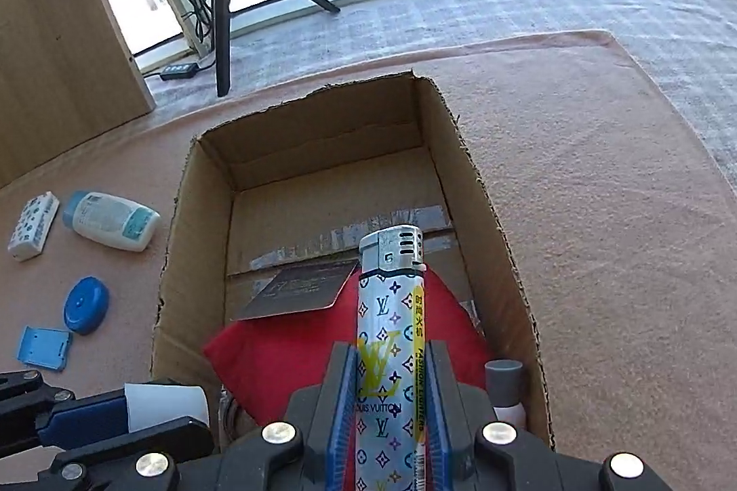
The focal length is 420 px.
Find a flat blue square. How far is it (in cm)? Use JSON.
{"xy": [45, 348], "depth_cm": 26.9}
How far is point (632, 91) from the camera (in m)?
0.308
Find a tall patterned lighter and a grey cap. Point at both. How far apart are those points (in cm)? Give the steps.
Tall patterned lighter: pixel (390, 371), depth ≈ 11.1 cm
Grey cap: pixel (505, 379), depth ≈ 16.0 cm
Offset across the image ≈ 5.1 cm
Depth offset = 16.0 - 11.1 = 4.9 cm
Total distance = sqrt(offset across the image^2 + depth offset^2) = sqrt(5.1^2 + 4.9^2) = 7.1 cm
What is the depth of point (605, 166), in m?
0.269
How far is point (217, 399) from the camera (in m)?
0.217
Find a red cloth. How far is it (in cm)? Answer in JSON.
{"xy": [276, 358], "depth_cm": 17.0}
